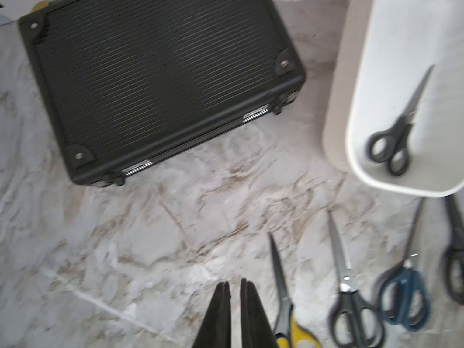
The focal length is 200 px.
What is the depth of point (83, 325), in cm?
26.1
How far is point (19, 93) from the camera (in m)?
0.291
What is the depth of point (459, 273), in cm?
26.7
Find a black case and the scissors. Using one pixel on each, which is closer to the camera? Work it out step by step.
Black case: at (159, 65), depth ≈ 23.0 cm
Scissors: at (390, 139), depth ≈ 27.2 cm
Compare the depths: 23.0 < 27.2
Closer to the camera: black case
